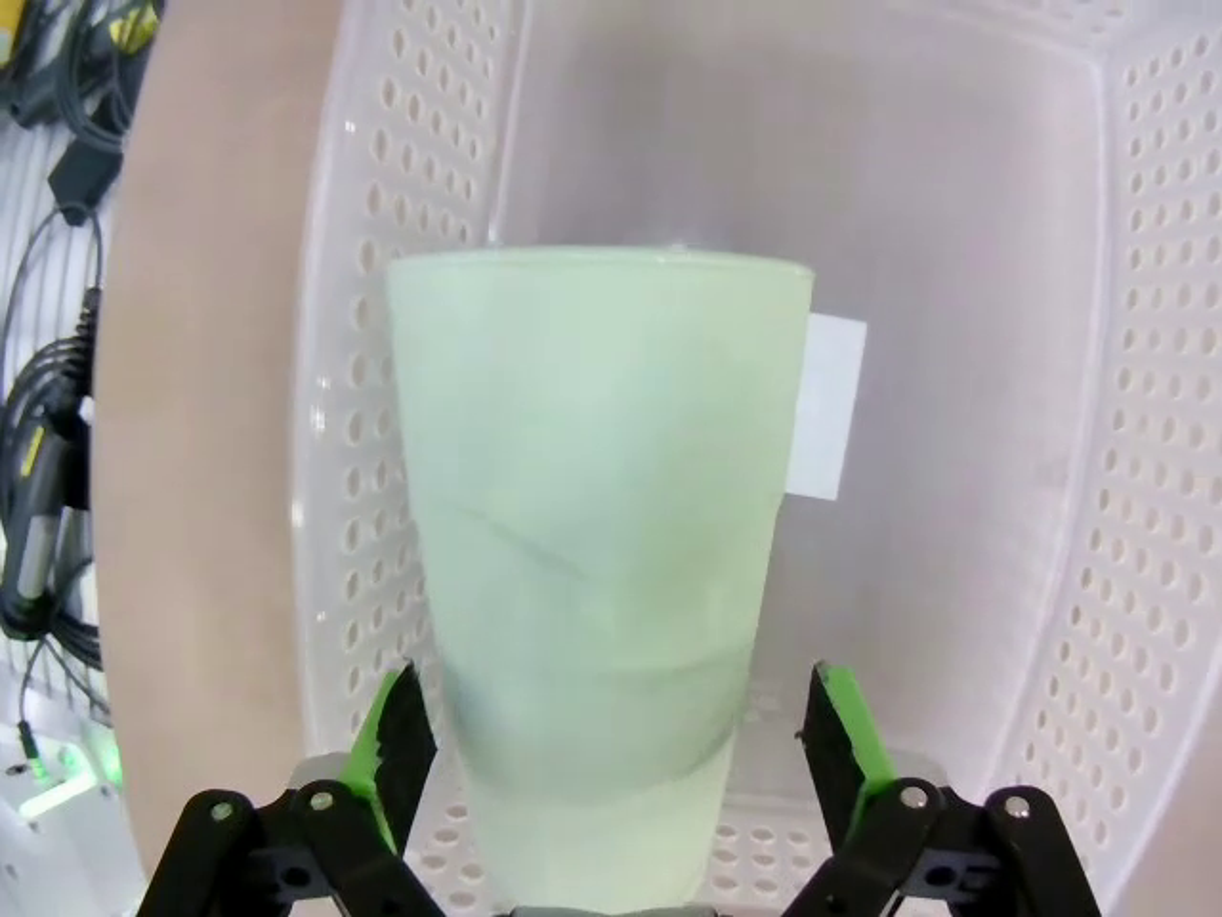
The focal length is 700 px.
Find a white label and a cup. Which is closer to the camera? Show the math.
White label: at (829, 411), depth ~ 19.4 cm
Cup: at (590, 535), depth ~ 10.5 cm
Compare the depths: 10.5 < 19.4
Closer: cup
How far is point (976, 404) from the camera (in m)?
0.189
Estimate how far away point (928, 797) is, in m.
0.091
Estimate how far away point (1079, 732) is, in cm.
16.2
